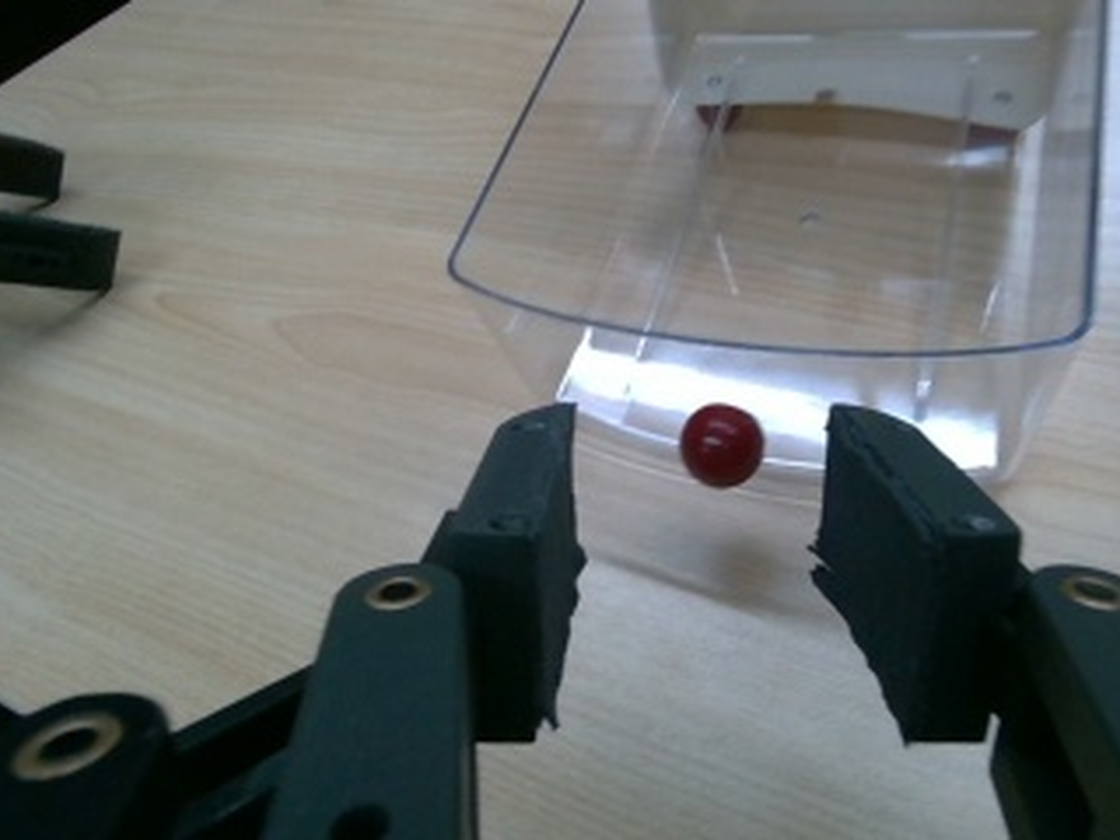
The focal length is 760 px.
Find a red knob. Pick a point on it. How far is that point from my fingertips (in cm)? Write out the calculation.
Where the fingertips would meet: pixel (699, 463), depth ≈ 11.2 cm
Red knob: pixel (722, 442), depth ≈ 15.1 cm
Forward = object depth − fingertip depth = 15.1 − 11.2 = 3.9 cm
Right of the fingertips ≈ 0.8 cm
Down from the fingertips ≈ -0.2 cm
Distance = √(forward² + right² + down²) = √(3.9² + 0.8² + (-0.2)²) = 4.0 cm
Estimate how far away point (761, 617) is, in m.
0.166
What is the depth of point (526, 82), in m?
0.328
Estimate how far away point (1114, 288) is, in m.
0.204
